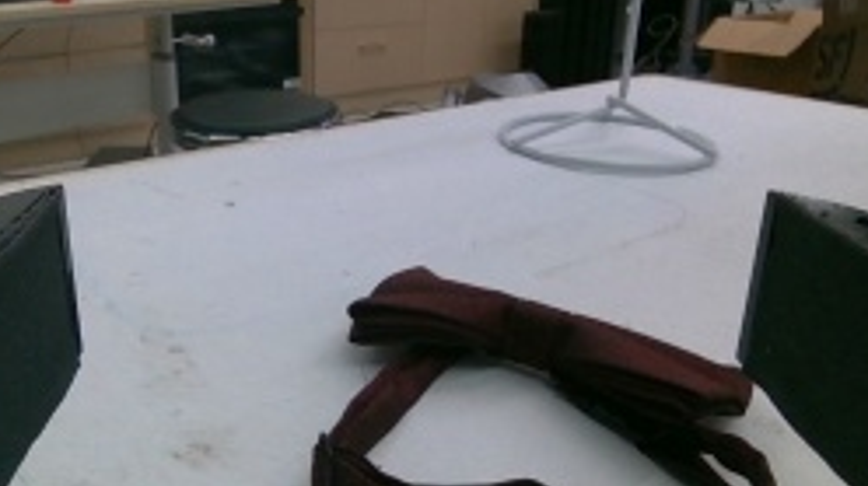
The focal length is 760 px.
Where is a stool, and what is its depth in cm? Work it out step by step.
Position in the image: (232, 117)
Opposite edges: (173, 126), (324, 101)
Span in pixels = sqrt((324 - 173)^2 + (126 - 101)^2) = 153 px
True span: about 29.8 cm
Distance from the camera = focal length * true span / span in pixels = 760 * 29.8 / 153 = 148.0 cm
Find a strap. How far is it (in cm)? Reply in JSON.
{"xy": [628, 375], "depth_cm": 21.1}
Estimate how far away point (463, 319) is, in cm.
24.1
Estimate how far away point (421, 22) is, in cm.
331.9
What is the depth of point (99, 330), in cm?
27.4
